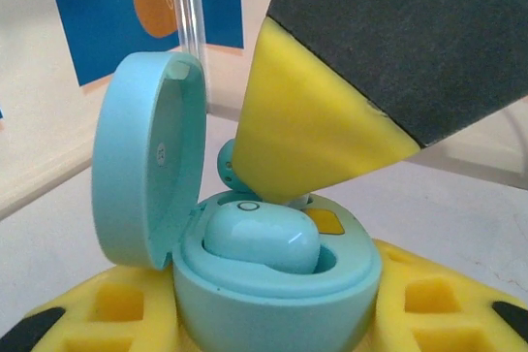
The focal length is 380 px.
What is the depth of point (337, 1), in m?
0.065
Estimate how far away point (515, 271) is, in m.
0.434
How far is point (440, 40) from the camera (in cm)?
6.2
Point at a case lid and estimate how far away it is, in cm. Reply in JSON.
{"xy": [165, 143], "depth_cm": 8.3}
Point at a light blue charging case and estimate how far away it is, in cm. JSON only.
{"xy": [242, 307], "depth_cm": 5.6}
